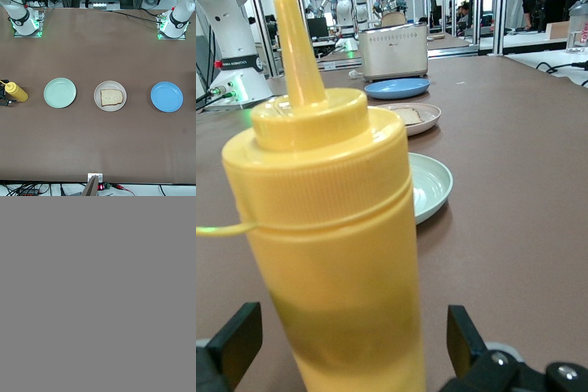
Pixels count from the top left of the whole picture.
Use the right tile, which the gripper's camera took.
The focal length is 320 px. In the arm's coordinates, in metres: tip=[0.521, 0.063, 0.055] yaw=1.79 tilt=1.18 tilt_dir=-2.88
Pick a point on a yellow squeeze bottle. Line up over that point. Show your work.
Yellow squeeze bottle: at (336, 245)
Spot straight below the gripper: (373, 381)
Offset right in the picture ≈ 0.006 m (as if seen from straight overhead; perspective puts the point's pixel left of the landing spot)
Offset up in the picture ≈ -0.040 m (as if seen from straight overhead; perspective puts the point's pixel above the landing spot)
Picture right, in the arm's axes = (cos(yaw), sin(yaw)) = (cos(1.79), sin(1.79)) = (-0.217, 0.976)
Picture up, in the arm's axes = (-sin(yaw), cos(yaw)) = (-0.976, -0.217)
Move = offset right * picture right + offset up * picture up = 0.006 * (-0.217, 0.976) + (-0.040) * (-0.976, -0.217) = (0.038, 0.015) m
New position = tip + move = (0.521, 0.063) + (0.038, 0.015) = (0.559, 0.078) m
Length of the move = sqrt(0.038^2 + 0.015^2) = 0.041 m
Already lined up (within 0.02 m)? 0.041 >= 0.02, so no
